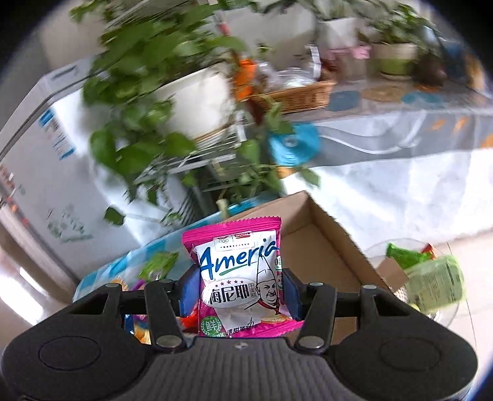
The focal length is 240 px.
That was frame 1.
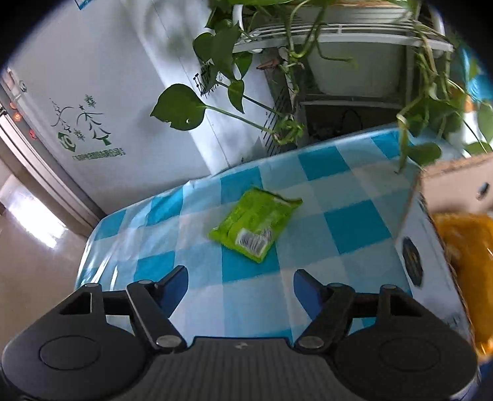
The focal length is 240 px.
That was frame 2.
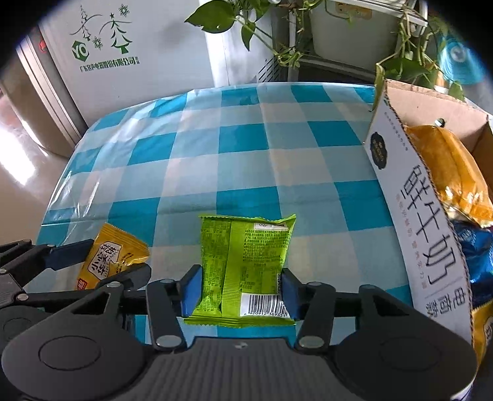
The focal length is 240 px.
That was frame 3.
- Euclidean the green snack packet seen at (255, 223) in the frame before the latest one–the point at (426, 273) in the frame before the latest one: 167 millimetres
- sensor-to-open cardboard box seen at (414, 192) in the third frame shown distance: 156 millimetres
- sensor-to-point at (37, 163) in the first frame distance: 446 millimetres
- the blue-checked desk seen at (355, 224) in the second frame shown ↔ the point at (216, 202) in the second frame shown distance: 171 millimetres
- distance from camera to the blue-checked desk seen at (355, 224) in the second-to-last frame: 229 millimetres
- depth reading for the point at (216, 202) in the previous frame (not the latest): 314 millimetres
